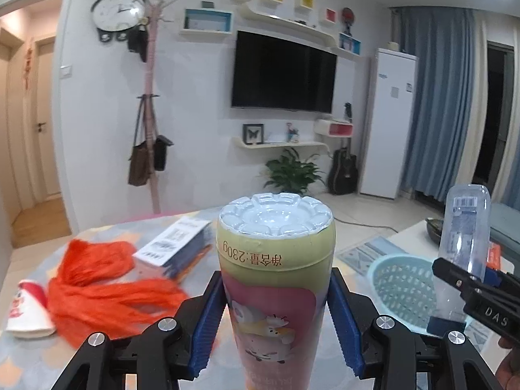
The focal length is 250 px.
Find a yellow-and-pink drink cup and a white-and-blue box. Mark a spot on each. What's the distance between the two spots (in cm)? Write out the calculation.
Yellow-and-pink drink cup: at (275, 290), depth ≈ 8.5 cm
White-and-blue box: at (174, 243), depth ≈ 32.0 cm
Gap in the image plane ≈ 14.2 cm
Depth gap = 32.0 − 8.5 = 23.5 cm
Total distance = √(gap in the image plane² + depth gap²) = √(14.2² + 23.5²) = 27.5 cm
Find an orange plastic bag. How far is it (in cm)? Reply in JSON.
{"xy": [103, 290], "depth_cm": 21.9}
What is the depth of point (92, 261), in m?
0.28
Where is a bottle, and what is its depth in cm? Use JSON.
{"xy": [463, 238], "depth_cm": 18.9}
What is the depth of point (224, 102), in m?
1.70
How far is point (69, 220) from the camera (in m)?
1.34
